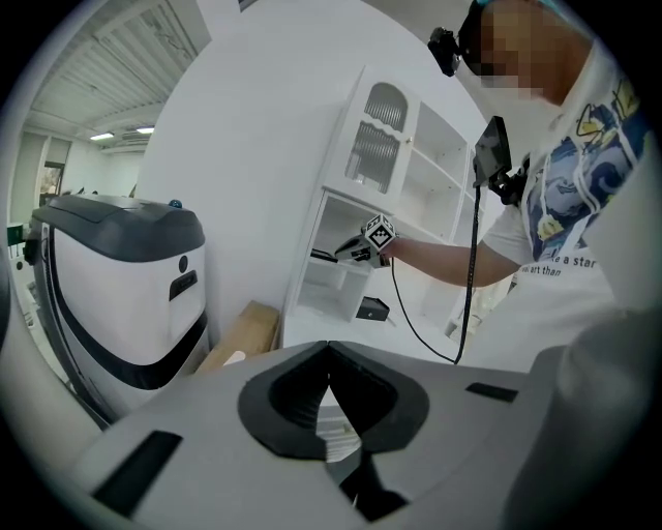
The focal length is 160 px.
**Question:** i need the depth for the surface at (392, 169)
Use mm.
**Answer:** 506 mm

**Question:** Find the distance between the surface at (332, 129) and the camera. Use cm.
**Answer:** 63.0 cm

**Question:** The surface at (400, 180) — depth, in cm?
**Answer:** 51.7 cm

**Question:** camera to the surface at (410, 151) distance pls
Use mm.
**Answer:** 490 mm

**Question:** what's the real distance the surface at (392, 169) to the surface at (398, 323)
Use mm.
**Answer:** 766 mm

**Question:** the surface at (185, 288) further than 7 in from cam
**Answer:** yes

